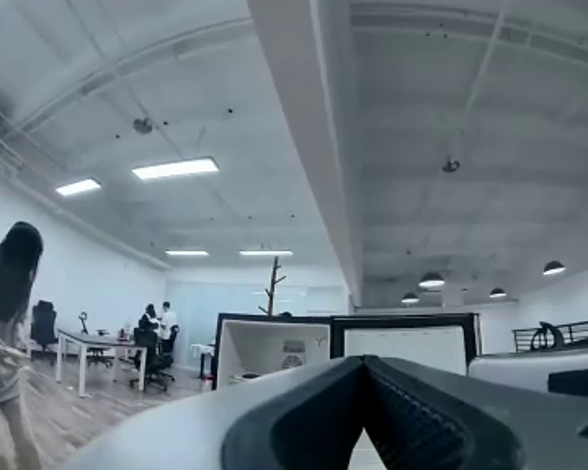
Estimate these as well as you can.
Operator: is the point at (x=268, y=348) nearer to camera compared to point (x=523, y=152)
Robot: yep
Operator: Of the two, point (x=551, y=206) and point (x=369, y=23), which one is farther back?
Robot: point (x=551, y=206)
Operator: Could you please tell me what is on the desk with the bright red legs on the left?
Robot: The desk's legs are actually white.
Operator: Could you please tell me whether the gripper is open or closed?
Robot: The gripper looks closed, with its finger tips meeting.
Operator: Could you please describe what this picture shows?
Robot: It shows a wide-angle view of a bright, open office with white walls, a high ceiling, desks, office chairs and a few people, with part of a gripper in the foreground.
